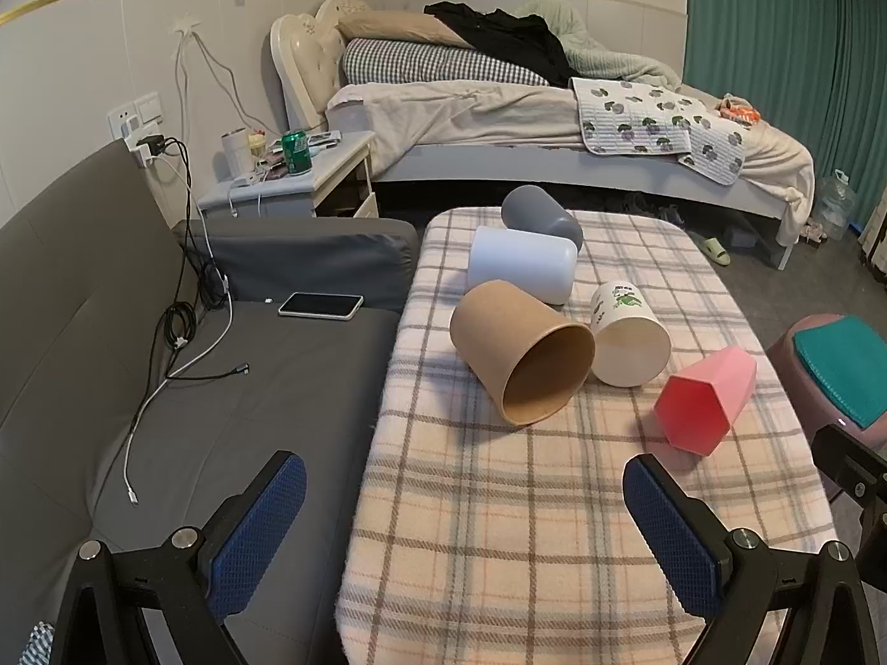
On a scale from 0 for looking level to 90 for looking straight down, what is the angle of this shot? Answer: 42 degrees
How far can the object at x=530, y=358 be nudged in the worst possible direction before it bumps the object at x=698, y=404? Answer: 60 mm
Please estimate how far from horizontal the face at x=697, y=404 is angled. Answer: 82 degrees
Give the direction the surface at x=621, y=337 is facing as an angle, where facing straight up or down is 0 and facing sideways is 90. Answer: 80 degrees
